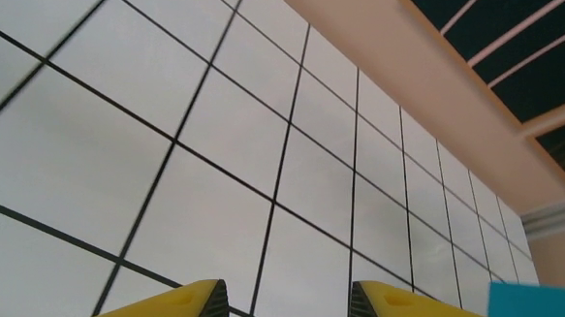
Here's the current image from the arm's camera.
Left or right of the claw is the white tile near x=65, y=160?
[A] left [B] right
[A] left
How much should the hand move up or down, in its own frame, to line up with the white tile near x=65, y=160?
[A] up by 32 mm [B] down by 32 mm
[B] down by 32 mm
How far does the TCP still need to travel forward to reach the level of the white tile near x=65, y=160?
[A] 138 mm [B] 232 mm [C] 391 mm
[A] 138 mm
